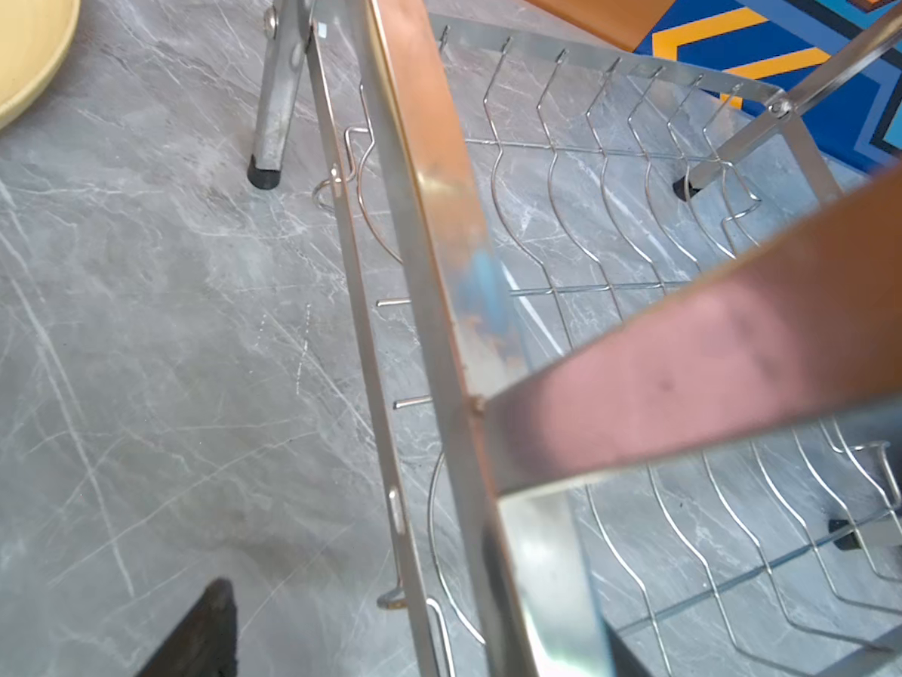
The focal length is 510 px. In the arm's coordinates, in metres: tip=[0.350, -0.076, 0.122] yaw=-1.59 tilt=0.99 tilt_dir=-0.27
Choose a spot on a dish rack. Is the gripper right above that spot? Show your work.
Dish rack: pixel (584, 186)
Spot straight below the gripper: (388, 611)
Offset right in the image ≈ 0.181 m
Offset up in the image ≈ 0.231 m
Image right, in the arm's axes = (cos(yaw), sin(yaw)) = (cos(-1.59), sin(-1.59)) = (-0.019, -1.000)
Image up, in the arm's axes = (-sin(yaw), cos(yaw)) = (1.000, -0.019)
Move = offset right × image right + offset up × image up = 0.181 × (-0.019, -1.000) + 0.231 × (1.000, -0.019) = (0.228, -0.185) m
Target = tip + move = (0.350, -0.076) + (0.228, -0.185) = (0.578, -0.261) m
Length of the move = √(0.228² + (-0.185)²) = 0.294 m
Lined up (within 0.02 m)? 0.294 ≥ 0.02, so no
